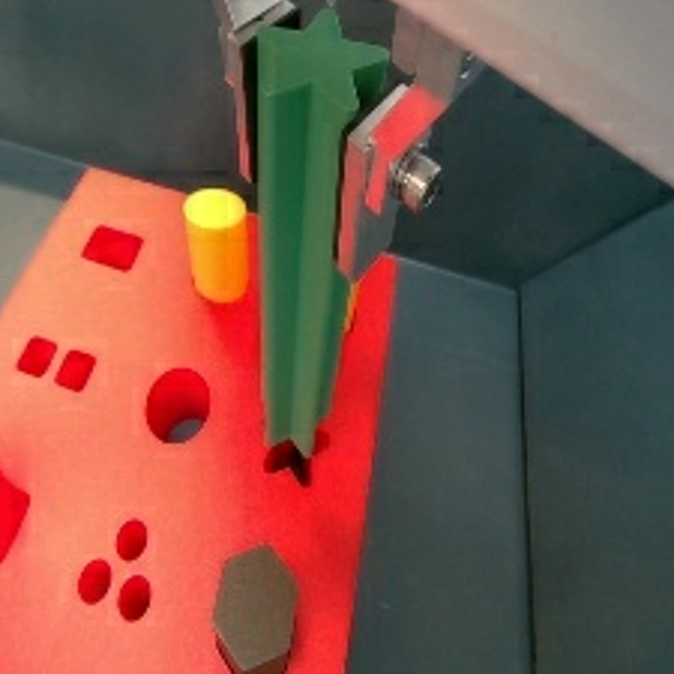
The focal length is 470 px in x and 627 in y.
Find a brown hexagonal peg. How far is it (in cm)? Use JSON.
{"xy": [256, 606], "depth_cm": 16.9}
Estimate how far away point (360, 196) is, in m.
0.121
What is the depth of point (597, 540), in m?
0.251
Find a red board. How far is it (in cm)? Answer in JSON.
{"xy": [55, 393], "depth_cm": 25.8}
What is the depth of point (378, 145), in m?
0.112
